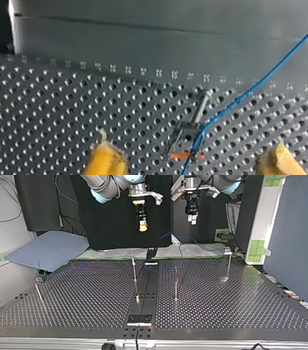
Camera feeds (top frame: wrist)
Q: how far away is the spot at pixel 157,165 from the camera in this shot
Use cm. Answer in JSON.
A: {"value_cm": 52}
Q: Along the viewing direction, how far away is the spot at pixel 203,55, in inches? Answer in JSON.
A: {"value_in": 18}
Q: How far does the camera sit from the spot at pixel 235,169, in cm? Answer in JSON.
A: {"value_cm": 50}
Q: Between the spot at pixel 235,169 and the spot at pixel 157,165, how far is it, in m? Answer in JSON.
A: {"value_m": 0.11}
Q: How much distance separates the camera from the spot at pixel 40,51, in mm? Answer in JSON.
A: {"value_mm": 514}
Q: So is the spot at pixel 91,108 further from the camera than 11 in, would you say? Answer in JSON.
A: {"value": true}
